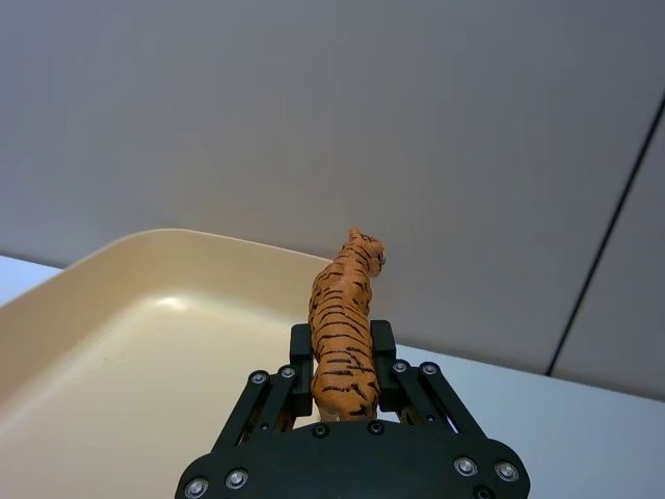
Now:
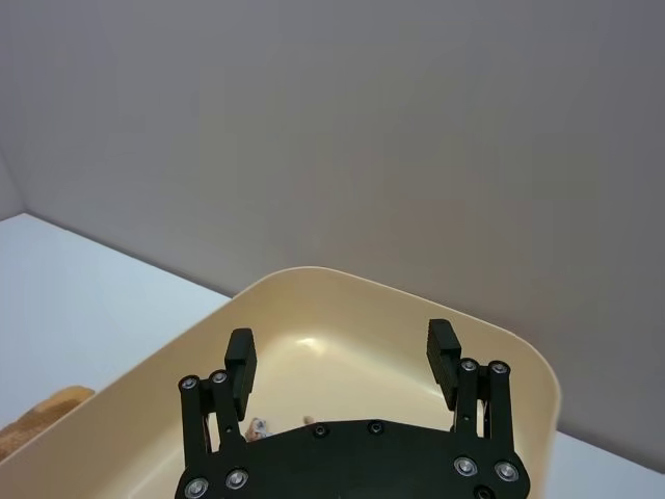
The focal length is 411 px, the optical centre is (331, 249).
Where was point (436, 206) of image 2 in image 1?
[266, 161]
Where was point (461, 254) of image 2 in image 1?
[290, 201]
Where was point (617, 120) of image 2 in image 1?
[378, 85]
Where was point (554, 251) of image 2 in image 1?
[354, 190]
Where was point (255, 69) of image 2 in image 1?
[94, 41]
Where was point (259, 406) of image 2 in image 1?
[120, 359]
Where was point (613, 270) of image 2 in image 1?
[393, 200]
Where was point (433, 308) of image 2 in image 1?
[274, 252]
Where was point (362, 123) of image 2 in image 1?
[198, 91]
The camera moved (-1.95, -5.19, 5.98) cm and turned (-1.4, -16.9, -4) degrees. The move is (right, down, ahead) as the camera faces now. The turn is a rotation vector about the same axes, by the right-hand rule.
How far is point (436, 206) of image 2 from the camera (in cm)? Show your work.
In image 1: (266, 161)
Lens distortion: small
Without the rotation = (266, 161) rotated by (1.4, 16.9, 4) degrees = (395, 150)
Disparity in y = 150 - 206 = -56 px
Pixels from centre = 150 - 249 = -99 px
Depth = (focal length * move down - pixels from centre * move ahead) / disparity = (411 * (-5.19) - (-99) * 5.98) / (-56) = (-2133.09 - (-592.02)) / (-56) = -1541.07 / (-56) = 27.5 cm
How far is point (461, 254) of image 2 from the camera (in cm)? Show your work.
In image 1: (290, 201)
Lens distortion: small
Without the rotation = (290, 201) rotated by (1.4, 16.9, 4) degrees = (416, 191)
Disparity in y = 191 - 254 = -63 px
Pixels from centre = 191 - 249 = -58 px
Depth = (focal length * move down - pixels from centre * move ahead) / disparity = (411 * (-5.19) - (-58) * 5.98) / (-63) = (-2133.09 - (-346.84)) / (-63) = -1786.25 / (-63) = 28.4 cm
